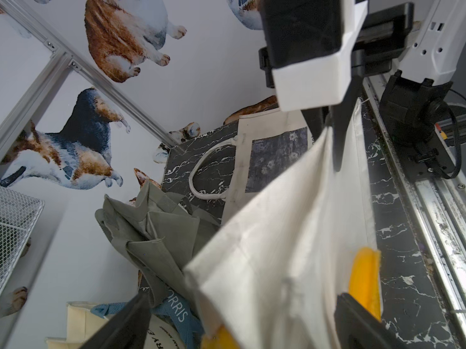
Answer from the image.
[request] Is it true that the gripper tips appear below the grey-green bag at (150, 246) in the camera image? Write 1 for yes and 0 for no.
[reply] 1.
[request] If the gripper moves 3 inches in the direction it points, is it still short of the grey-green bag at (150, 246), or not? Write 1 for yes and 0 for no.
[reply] 1
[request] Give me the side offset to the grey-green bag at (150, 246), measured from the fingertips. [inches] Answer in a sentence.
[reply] Lining my fingers up with the grey-green bag at (150, 246) takes a sideways move of 5.2 inches left.
